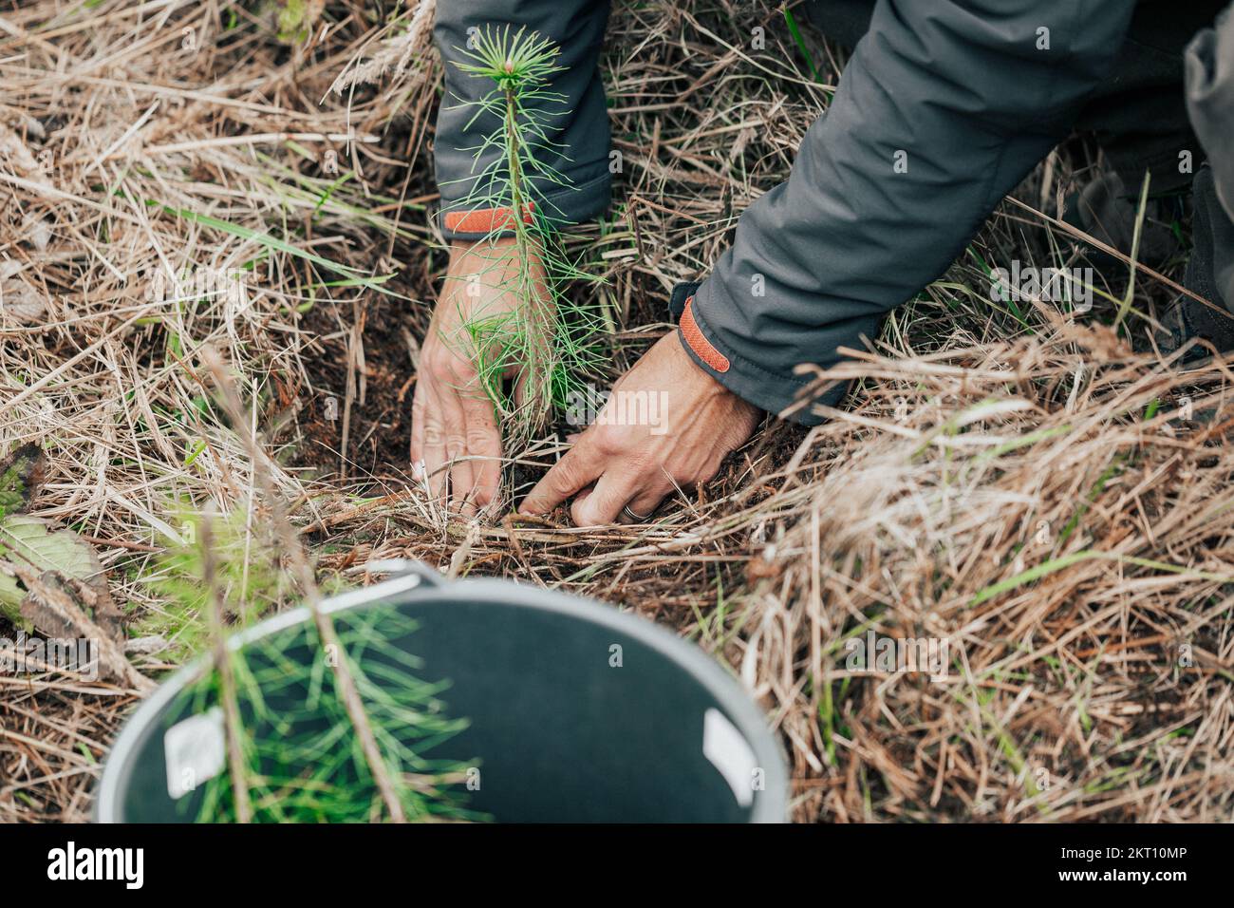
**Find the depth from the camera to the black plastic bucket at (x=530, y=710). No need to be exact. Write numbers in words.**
sixty-one centimetres

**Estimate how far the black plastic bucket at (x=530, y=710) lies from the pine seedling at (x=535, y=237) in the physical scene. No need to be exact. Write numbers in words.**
thirty-seven centimetres

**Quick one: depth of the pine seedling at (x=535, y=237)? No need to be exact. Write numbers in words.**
eighty-seven centimetres

